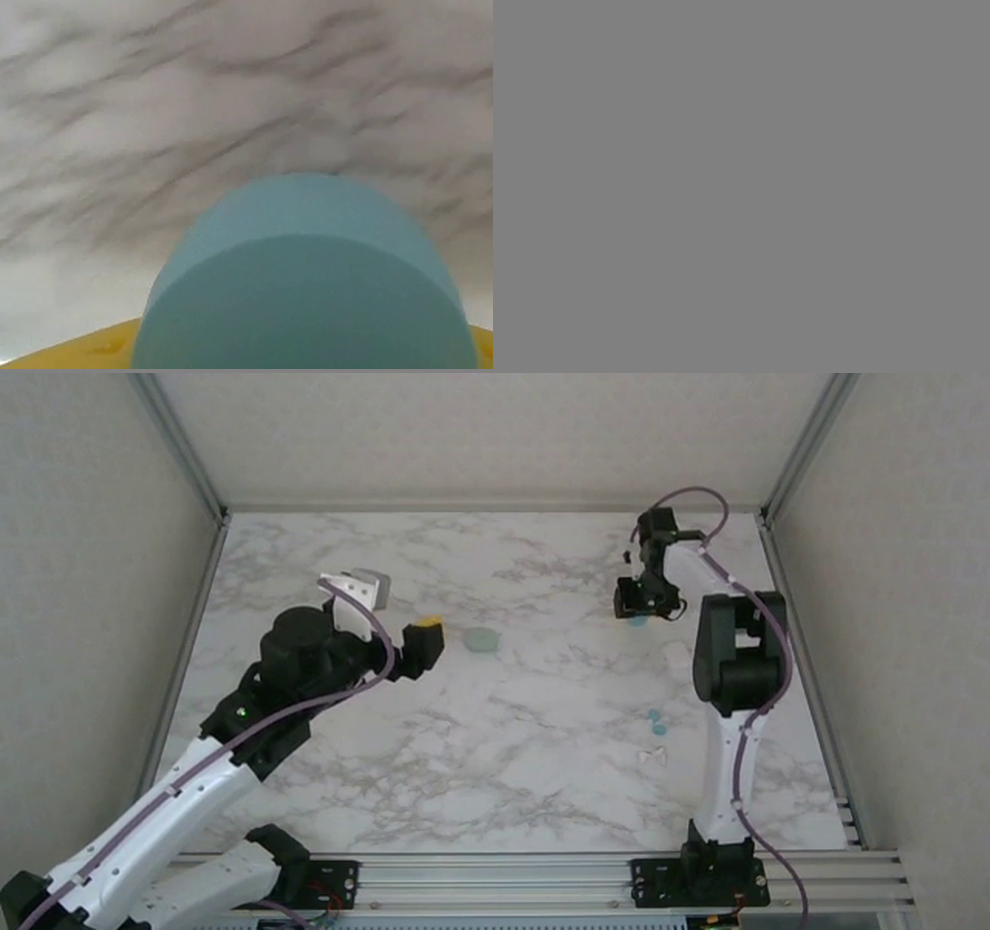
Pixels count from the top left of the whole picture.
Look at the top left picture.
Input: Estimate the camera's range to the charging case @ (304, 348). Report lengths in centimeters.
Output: Looks like 6.5 centimeters.
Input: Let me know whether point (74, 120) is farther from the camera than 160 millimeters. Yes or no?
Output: No
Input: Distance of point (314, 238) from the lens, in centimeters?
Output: About 6.5 centimeters.
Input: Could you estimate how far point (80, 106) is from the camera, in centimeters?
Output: That's 10.4 centimeters.
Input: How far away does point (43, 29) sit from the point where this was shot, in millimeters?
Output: Looks like 101 millimeters.
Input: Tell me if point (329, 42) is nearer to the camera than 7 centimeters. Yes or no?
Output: No
